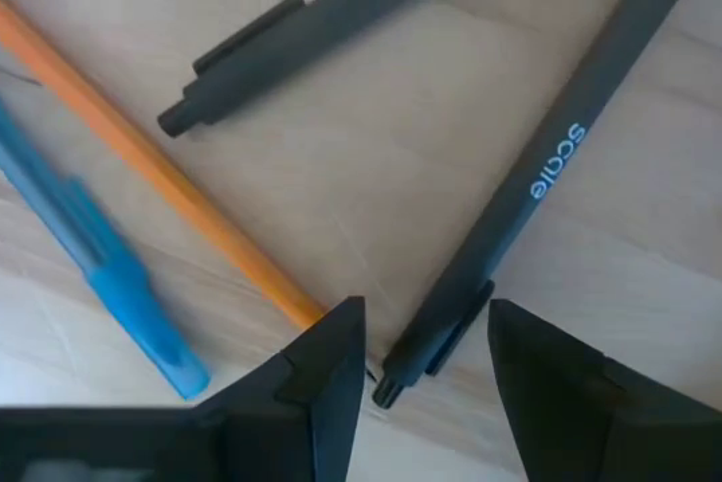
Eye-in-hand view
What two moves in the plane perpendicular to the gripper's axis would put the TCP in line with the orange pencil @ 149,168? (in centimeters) Left: 7.0 centimeters; up: 3.5 centimeters
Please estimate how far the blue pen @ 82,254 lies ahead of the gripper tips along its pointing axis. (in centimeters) Approx. 0.7 centimeters
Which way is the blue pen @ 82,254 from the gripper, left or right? Left
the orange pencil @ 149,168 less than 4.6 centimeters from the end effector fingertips No
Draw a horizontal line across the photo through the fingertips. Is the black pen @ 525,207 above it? Yes
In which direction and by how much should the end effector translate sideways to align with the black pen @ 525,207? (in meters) Right: 0.022 meters
